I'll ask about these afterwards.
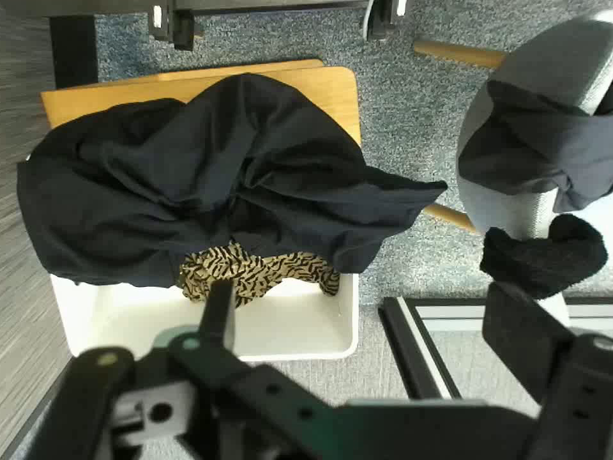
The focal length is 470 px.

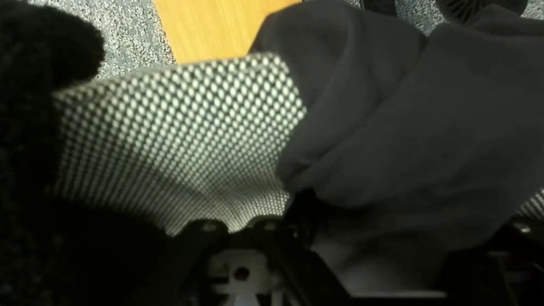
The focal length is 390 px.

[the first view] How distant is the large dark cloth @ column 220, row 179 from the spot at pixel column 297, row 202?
approx. 9.5 cm
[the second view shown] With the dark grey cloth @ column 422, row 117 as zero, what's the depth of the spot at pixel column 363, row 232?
approx. 2.2 cm
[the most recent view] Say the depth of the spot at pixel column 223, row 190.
approx. 13.5 cm
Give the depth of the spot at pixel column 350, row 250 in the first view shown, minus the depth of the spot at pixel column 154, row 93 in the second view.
45.9 cm
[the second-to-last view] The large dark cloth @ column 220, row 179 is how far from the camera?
approx. 50.6 cm
